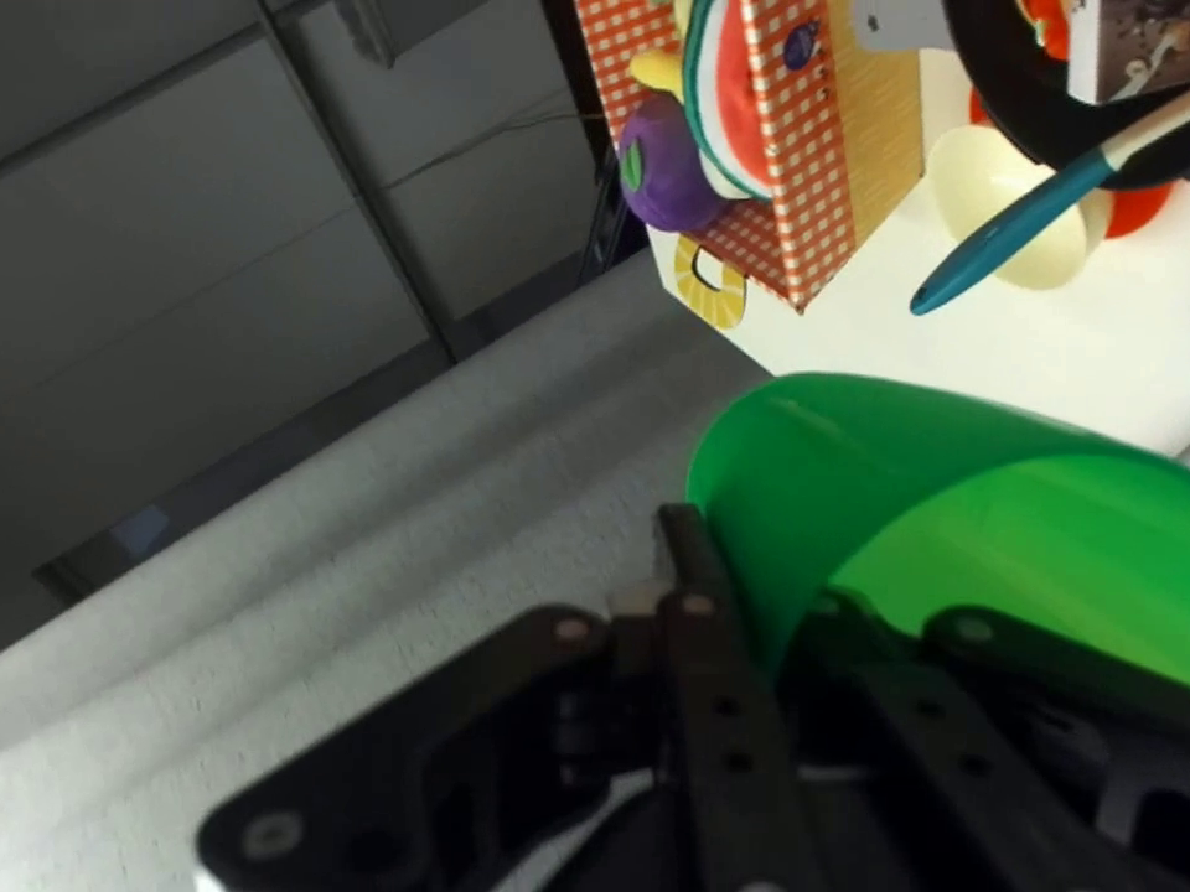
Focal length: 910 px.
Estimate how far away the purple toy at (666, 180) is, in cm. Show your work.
Physical size ≈ 8.0 cm
Edges: (630, 114), (697, 236)
Apparent size = √((697 − 630)² + (236 − 114)²) = 139 px
Distance from the camera = focal length × physical size ÷ apparent size = 910 × 8.0 ÷ 139 = 52.4 cm
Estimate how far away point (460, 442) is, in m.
1.628
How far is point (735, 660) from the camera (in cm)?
10.8
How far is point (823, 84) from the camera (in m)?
0.409
